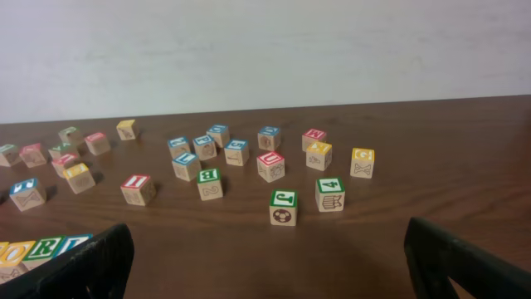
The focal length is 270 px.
How long is the yellow-faced cube at (362,166), as best you can tell? Give it in cm. Round it. Answer: 4 cm
Looking at the picture, what's the actual width of the yellow-faced cube at (362,166)? Give it in cm. Round it. Answer: 3 cm
Calculate the distance from the yellow block at (319,148) to the yellow-faced cube at (362,166). Give it in cm. Round it. Answer: 7 cm
What depth does the camera see the yellow-faced cube at (362,166) at? Give it in cm. Round it. Answer: 38 cm
